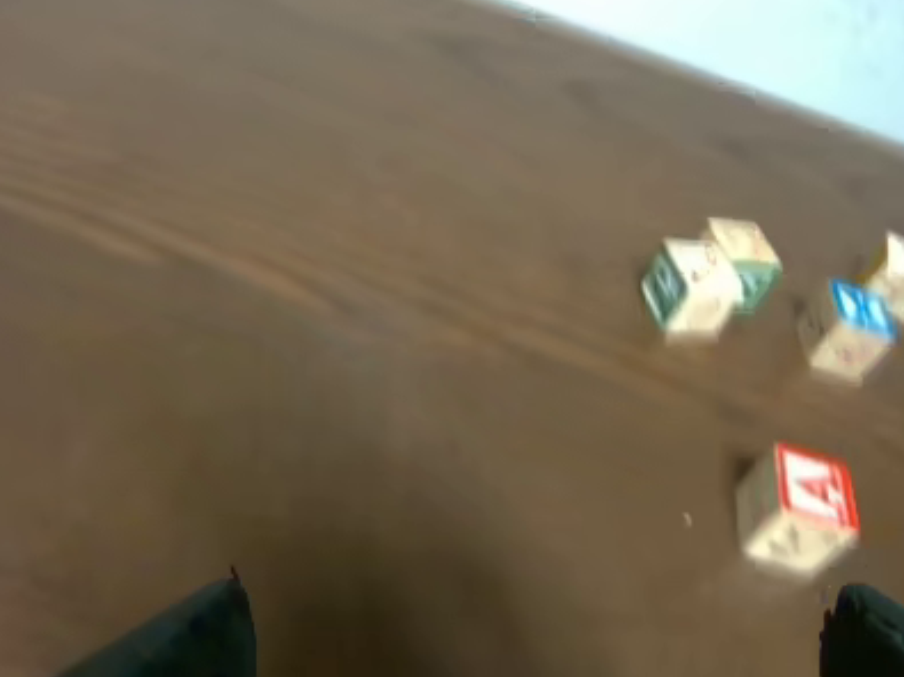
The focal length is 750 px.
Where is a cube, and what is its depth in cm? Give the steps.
Pixel: (797, 497)
Endpoints: (797, 449), (797, 572)
Apparent size = 572 - 449 = 123 px
Actual size ≈ 4.5 cm
Depth = focal length · actual size / apparent size = 750 · 4.5 / 123 = 27.4 cm
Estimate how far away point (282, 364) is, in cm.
25.7
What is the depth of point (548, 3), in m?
0.529
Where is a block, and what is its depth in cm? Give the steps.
Pixel: (735, 234)
Endpoints: (728, 220), (763, 297)
Apparent size = √((763 - 728)² + (297 - 220)²) = 85 px
Actual size ≈ 4.1 cm
Depth = focal length · actual size / apparent size = 750 · 4.1 / 85 = 36.2 cm
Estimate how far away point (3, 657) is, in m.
0.174
